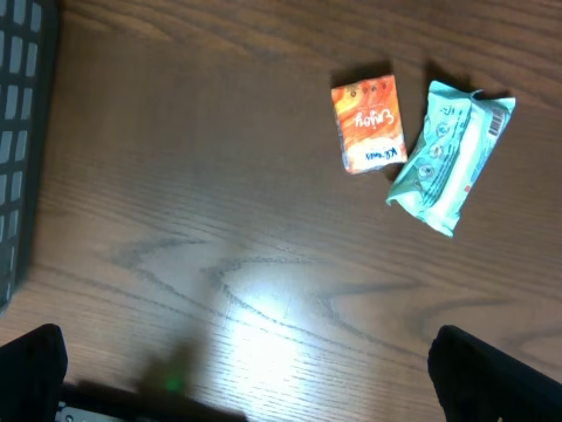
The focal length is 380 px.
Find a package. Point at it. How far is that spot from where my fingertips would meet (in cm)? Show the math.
Where the fingertips would meet: at (242, 346), depth ≈ 9.5 cm
Package: at (466, 122), depth ≈ 32.0 cm
Forward = object depth - fingertip depth = 32.0 - 9.5 = 22.5 cm
Right of the fingertips ≈ 18.7 cm
Down from the fingertips ≈ -10.9 cm
Total distance = √(forward² + right² + down²) = √(22.5² + 18.7² + (-10.9)²) = 31.2 cm
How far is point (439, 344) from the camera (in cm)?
9.2
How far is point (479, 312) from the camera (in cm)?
37.2
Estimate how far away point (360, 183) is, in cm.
36.0
